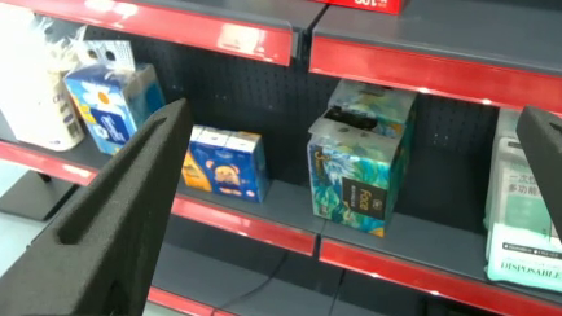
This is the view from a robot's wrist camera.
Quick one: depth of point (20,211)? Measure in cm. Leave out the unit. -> 131.0
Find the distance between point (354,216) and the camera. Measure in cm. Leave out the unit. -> 70.6
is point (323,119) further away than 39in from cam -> no
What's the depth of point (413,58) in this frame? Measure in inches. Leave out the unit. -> 16.8
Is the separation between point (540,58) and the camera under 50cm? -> yes
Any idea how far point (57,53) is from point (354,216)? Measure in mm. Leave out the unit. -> 590
